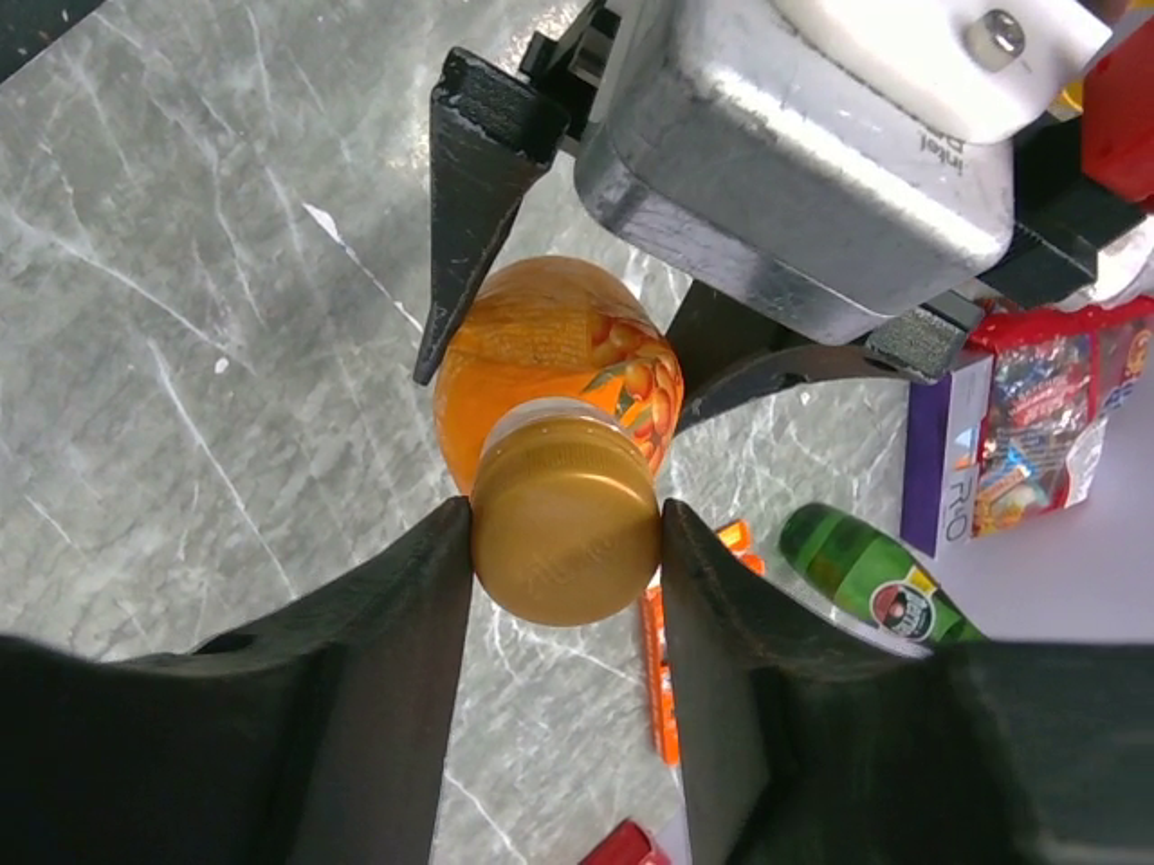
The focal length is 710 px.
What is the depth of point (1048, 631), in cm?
61.4
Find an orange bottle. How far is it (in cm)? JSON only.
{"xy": [559, 382], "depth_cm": 16.1}
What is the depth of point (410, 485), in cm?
41.9
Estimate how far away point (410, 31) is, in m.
0.335
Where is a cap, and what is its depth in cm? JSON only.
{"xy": [567, 518], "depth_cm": 13.8}
